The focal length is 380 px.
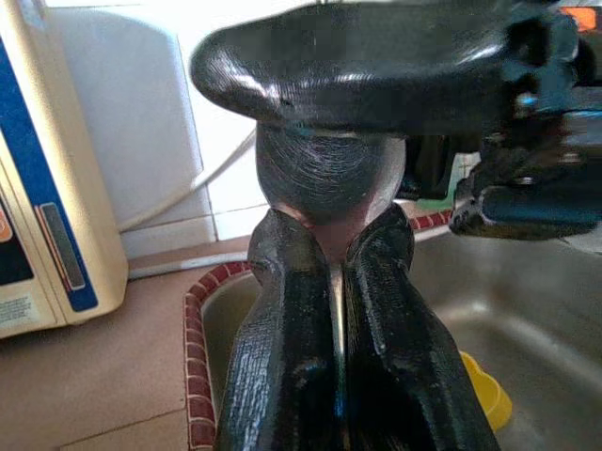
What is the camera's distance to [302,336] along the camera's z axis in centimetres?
6.1

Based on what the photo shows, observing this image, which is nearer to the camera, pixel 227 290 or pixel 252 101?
pixel 252 101

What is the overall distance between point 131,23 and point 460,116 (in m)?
0.432

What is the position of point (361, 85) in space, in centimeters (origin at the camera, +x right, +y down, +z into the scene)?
(1.0, -2.4, 6.4)

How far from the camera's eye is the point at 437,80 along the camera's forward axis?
0.061 meters

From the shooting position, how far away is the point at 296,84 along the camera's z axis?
68 mm

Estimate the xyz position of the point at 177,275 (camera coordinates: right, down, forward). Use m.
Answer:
(-0.133, 0.053, 0.400)

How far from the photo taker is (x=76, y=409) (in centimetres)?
23.9

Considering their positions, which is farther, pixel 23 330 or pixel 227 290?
pixel 227 290

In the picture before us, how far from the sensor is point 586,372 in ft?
1.327

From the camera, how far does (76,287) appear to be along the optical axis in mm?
286

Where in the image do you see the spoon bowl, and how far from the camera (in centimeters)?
[329, 178], 8.9 centimeters

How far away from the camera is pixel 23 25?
23.8 centimetres

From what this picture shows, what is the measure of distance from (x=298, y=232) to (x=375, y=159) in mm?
24

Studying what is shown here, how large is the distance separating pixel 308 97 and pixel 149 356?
0.270 meters

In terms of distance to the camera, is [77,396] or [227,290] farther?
[227,290]

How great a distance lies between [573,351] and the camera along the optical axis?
16.59 inches

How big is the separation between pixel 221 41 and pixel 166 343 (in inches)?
10.67
